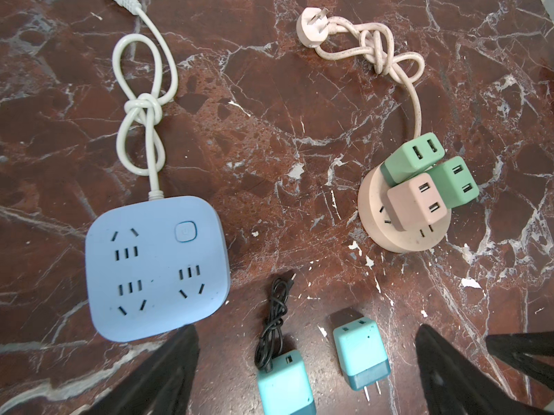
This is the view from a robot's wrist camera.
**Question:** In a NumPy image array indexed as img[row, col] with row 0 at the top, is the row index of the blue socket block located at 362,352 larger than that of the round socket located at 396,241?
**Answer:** Yes.

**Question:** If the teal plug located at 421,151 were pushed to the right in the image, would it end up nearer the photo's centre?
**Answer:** No.

